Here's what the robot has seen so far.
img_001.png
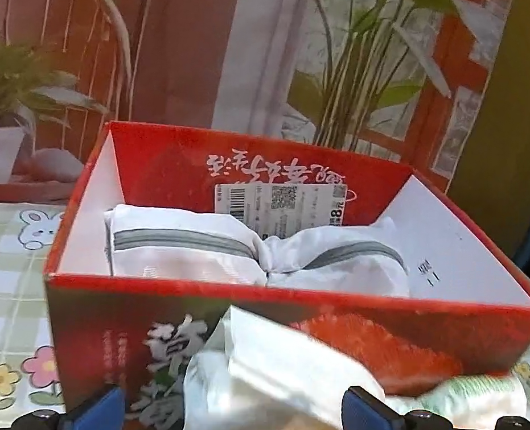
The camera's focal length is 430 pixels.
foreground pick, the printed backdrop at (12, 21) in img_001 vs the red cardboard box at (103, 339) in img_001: red cardboard box
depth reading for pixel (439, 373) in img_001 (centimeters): 23
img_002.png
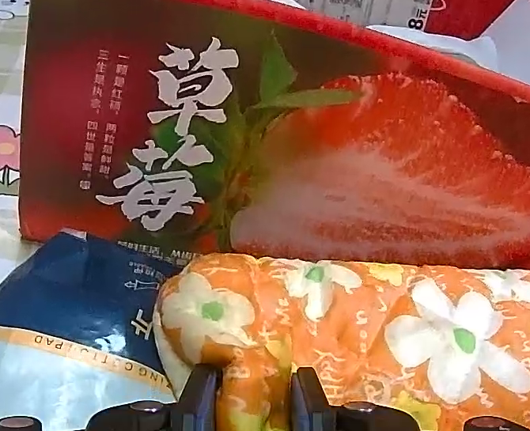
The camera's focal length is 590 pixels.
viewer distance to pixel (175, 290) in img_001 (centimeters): 17
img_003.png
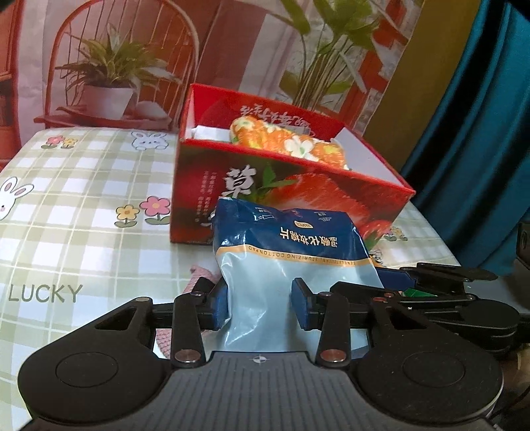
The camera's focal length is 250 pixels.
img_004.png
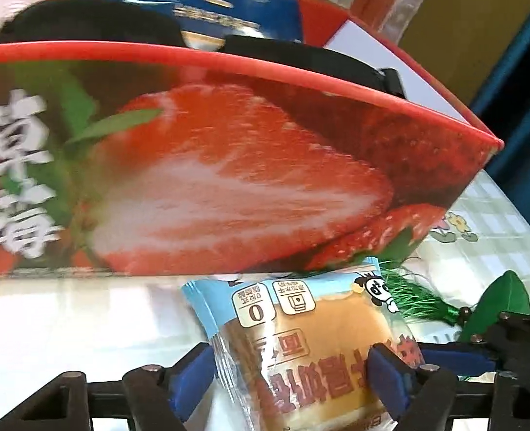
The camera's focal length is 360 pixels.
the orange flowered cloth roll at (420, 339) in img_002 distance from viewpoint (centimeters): 19
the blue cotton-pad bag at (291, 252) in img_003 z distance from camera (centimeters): 17
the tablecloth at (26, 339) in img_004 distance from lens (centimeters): 15
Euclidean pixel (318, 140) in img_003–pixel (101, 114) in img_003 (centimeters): 53
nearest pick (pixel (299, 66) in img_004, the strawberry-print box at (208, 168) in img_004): strawberry-print box at (208, 168) in img_004
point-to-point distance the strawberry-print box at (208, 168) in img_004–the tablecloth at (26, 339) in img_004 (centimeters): 12
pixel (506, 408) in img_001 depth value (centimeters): 22
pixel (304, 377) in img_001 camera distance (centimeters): 16
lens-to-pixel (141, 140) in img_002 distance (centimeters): 21
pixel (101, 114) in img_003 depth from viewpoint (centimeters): 49
